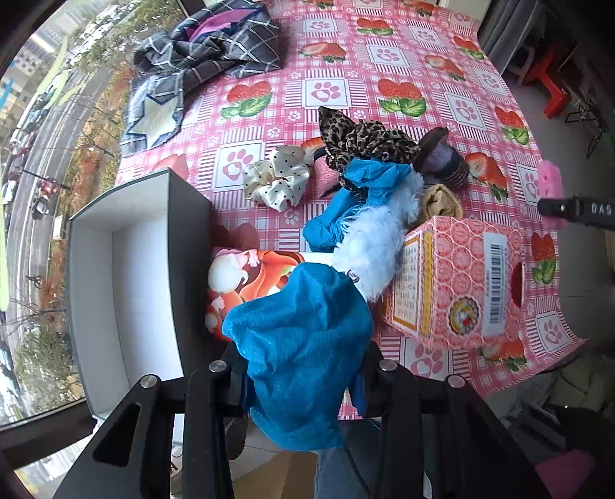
Question: In this picture, how far from the camera is the cream dotted scrunchie at (279, 184)? (Unit: centimeters)
Answer: 23.9

Question: I'd like the distance from the camera to the leopard scrunchie at (361, 142). (Unit: centimeters)
Answer: 19.4

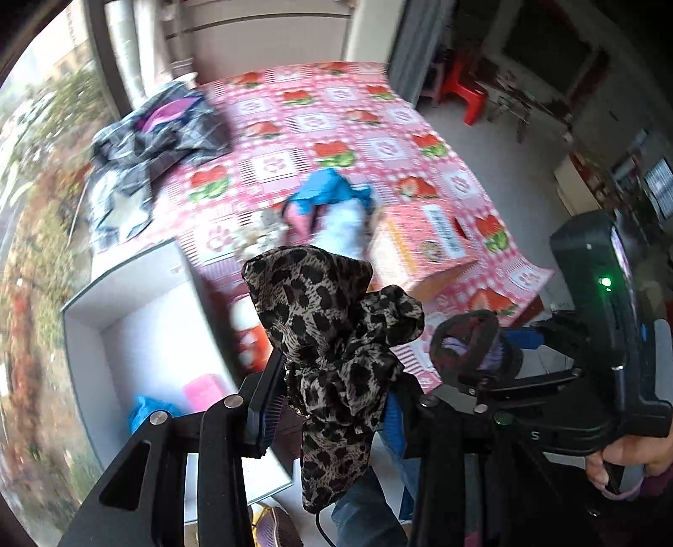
Question: In this picture, how far from the camera is the spot at (442, 206)? (Unit: centimeters)
Answer: 24.1

Question: I'd like the distance from the camera to the white open box at (139, 320). (Unit: centimeters)
Answer: 29.6

